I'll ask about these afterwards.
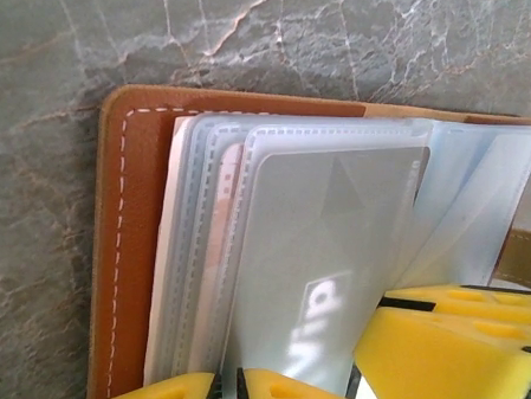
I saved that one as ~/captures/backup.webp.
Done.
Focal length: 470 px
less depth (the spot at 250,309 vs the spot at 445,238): the spot at 250,309
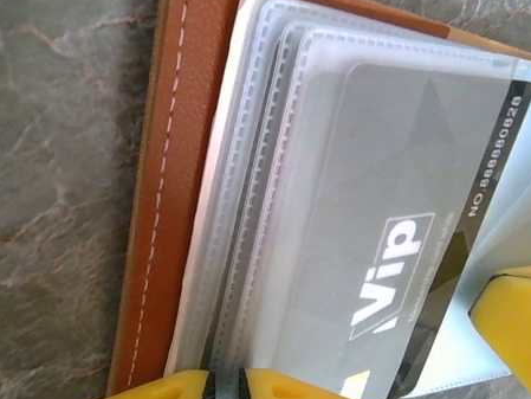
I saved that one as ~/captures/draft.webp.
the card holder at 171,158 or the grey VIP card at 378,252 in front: the card holder
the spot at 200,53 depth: 6.7 cm
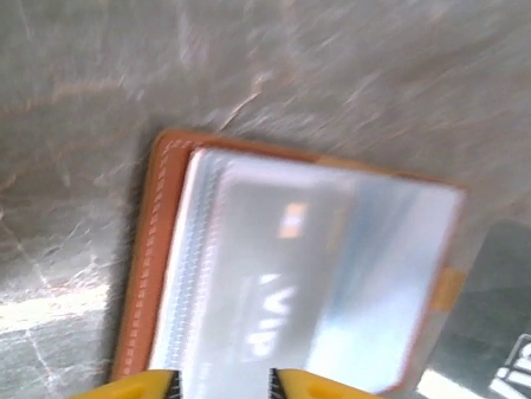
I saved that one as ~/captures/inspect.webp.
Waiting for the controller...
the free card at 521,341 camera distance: 13.3 cm
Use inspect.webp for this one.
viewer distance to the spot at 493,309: 13.3 cm
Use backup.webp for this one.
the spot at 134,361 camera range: 8.0 cm
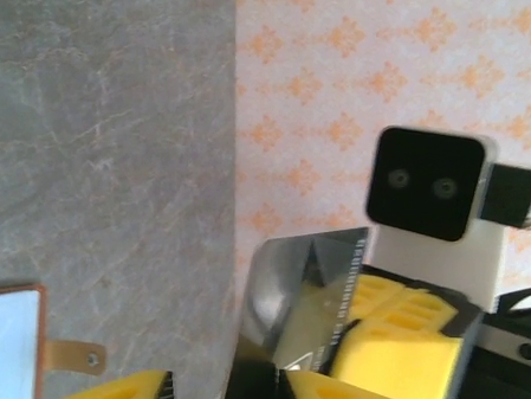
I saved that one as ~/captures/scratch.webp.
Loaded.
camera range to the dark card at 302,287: 9.1 cm
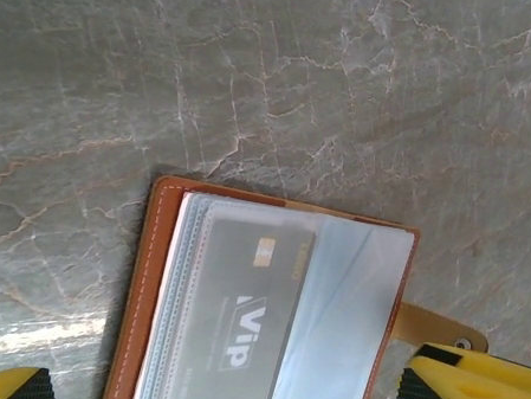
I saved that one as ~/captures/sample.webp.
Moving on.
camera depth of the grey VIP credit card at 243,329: 17.6 cm
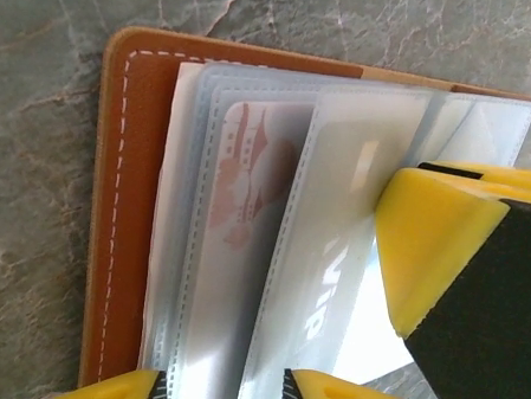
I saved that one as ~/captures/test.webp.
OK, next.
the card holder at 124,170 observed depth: 7.4 cm
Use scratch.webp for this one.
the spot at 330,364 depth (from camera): 11.7 cm
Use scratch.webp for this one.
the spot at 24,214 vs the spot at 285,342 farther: the spot at 24,214
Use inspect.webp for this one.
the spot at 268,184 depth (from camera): 13.4 cm
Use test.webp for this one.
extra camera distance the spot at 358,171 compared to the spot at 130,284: 2.5 cm
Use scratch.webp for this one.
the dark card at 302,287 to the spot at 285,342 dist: 1.1 cm
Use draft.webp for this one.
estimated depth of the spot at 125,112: 6.9 cm
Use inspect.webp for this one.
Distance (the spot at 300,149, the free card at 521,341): 8.3 cm
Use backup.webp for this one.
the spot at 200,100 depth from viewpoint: 7.3 cm
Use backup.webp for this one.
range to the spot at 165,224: 7.3 cm
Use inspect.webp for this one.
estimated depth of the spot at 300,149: 15.4 cm
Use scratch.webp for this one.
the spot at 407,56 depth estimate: 70.8 cm
